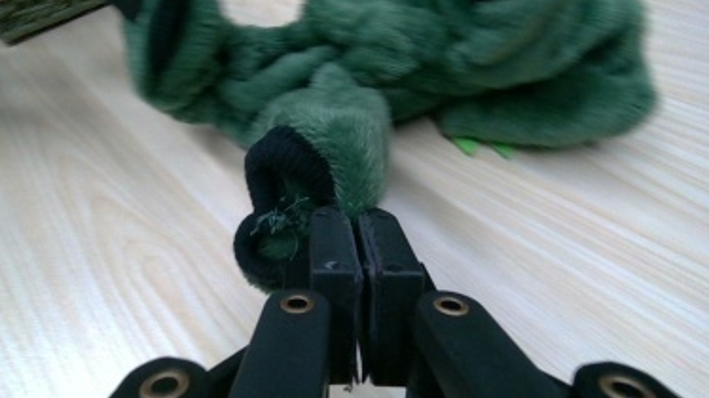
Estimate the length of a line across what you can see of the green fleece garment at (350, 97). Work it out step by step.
Actual size ≈ 21.7 cm
Edge pixels: (145, 97), (654, 97)
Size in pixels = 654 - 145 = 509 px
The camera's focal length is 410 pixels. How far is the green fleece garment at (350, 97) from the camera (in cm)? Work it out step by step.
Distance from the camera = focal length · actual size / size in pixels = 410 · 21.7 / 509 = 17.5 cm
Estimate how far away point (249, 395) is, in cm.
5.0
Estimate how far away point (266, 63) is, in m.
0.20
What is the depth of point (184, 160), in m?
0.22
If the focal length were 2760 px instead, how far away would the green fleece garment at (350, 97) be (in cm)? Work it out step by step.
Distance from the camera = focal length · actual size / size in pixels = 2760 · 21.7 / 509 = 117.7 cm
